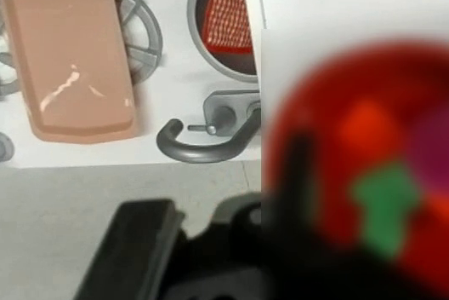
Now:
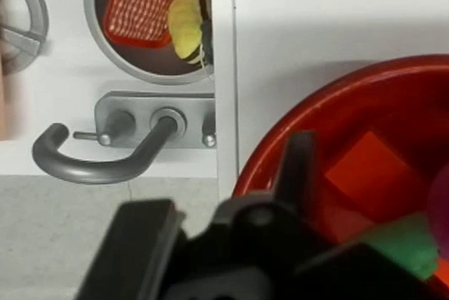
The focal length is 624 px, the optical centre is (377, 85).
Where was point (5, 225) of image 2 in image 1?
hidden
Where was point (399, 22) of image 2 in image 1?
[381, 21]
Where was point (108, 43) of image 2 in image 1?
[208, 52]
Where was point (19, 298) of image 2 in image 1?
hidden
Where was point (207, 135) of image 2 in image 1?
hidden
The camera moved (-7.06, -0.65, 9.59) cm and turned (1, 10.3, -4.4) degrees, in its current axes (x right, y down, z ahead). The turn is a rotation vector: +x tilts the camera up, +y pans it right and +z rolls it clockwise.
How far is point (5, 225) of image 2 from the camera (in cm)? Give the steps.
In image 1: hidden, so can't triangulate
Depth by eye ≈ 121.1 cm
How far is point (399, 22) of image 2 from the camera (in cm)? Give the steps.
In image 1: (381, 21)
Lens distortion: small
Corrected for the turn = (381, 21) rotated by (-1, -10.3, 4.4) degrees = (273, 27)
Disparity in x = 273 − 399 = -126 px
Pixels from centre = 273 − 377 = -104 px
Depth = (focal length × move right − pixels from centre × move ahead) / disparity = (624 × (-7.06) − (-104) × 9.59) / (-126) = (-4405.44 − (-997.36)) / (-126) = -3408.08 / (-126) = 27.0 cm
